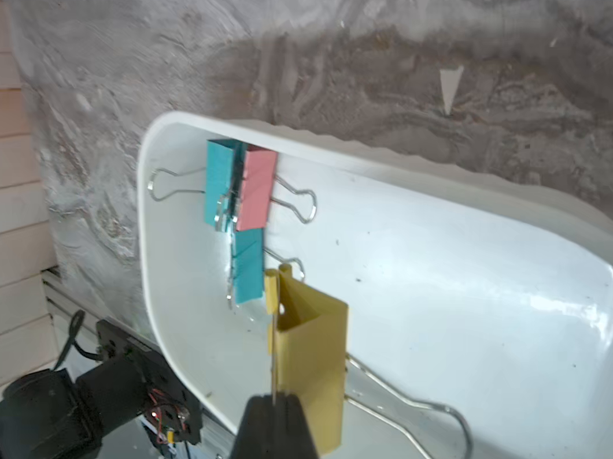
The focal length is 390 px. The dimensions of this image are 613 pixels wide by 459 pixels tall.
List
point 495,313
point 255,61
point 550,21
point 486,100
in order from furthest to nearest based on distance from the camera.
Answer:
point 255,61, point 495,313, point 486,100, point 550,21

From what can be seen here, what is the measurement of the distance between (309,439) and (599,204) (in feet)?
0.46

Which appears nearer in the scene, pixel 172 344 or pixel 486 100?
pixel 486 100

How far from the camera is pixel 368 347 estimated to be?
23.7 centimetres

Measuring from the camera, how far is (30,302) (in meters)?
0.61

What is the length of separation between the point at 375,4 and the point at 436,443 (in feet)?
0.69

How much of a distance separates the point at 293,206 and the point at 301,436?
0.17 metres

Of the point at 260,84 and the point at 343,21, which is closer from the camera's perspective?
the point at 343,21

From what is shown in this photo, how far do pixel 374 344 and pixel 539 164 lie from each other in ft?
0.41

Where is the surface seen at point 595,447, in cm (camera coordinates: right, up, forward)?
(11.7, -8.2, 17.8)

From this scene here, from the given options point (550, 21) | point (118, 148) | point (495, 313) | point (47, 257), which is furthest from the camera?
point (47, 257)

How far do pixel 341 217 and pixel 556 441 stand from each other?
0.13 meters

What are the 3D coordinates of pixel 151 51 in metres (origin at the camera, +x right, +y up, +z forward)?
(-0.128, 0.136, 0.296)

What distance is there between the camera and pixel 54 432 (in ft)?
1.05

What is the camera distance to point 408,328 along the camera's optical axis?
218mm

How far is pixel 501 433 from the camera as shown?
0.20 meters

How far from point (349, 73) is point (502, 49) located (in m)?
0.07

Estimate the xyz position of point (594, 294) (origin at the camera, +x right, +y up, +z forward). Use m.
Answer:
(0.112, -0.023, 0.164)

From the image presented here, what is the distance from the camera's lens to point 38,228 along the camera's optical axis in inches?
23.71

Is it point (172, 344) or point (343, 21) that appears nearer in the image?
point (343, 21)

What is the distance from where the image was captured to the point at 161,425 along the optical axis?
0.43 m

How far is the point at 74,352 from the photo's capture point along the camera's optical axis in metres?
0.55

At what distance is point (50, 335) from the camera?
65.1 centimetres
